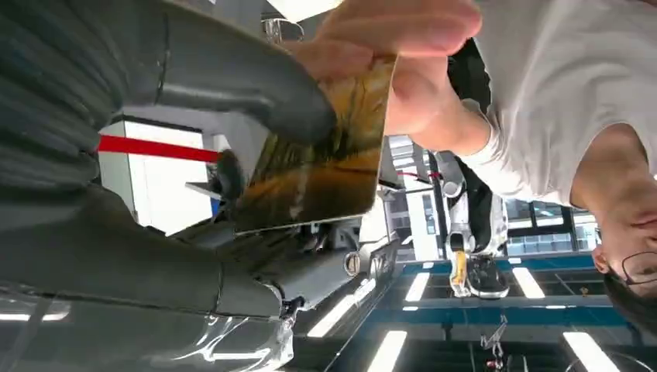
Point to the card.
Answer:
(318, 167)

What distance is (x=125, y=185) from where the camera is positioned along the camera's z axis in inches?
114.24

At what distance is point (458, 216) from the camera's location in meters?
1.615

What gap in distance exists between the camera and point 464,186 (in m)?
1.640

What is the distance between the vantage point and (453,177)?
1628mm

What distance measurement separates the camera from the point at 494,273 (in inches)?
72.09
